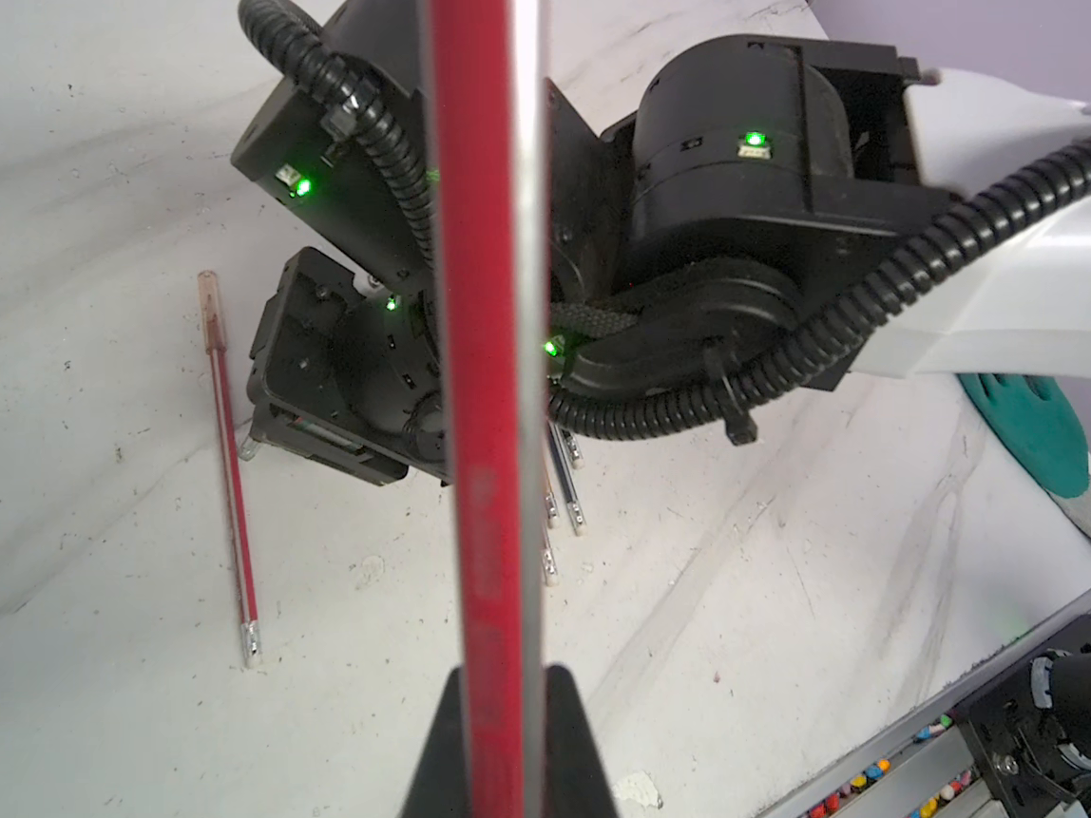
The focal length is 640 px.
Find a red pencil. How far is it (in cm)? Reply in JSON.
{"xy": [204, 280], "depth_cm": 37.0}
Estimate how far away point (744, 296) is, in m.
0.143
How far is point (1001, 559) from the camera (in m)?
0.516
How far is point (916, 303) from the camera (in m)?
0.149
